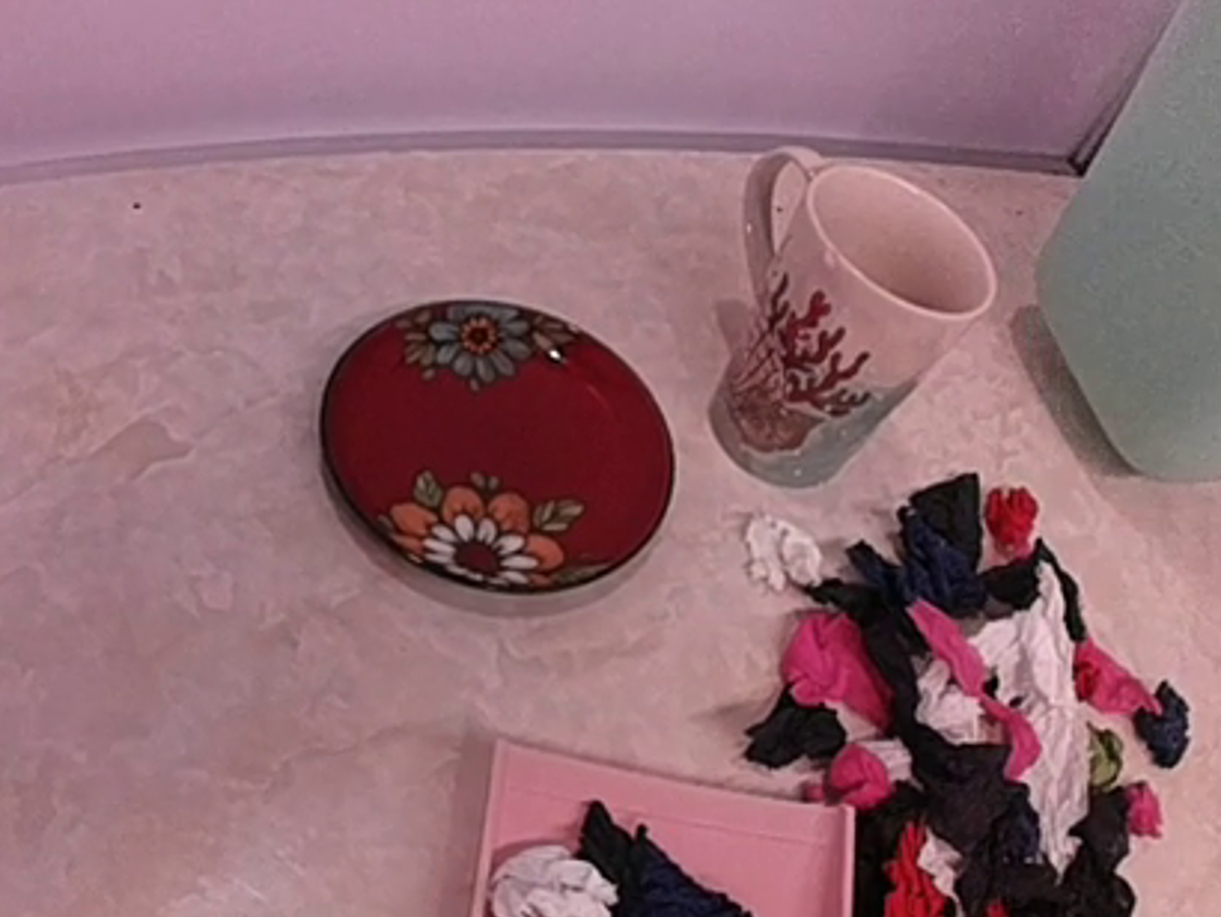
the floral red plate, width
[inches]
Roughly 6.2 in.
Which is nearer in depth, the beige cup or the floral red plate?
The beige cup.
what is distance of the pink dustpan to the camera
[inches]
Roughly 14.8 in.
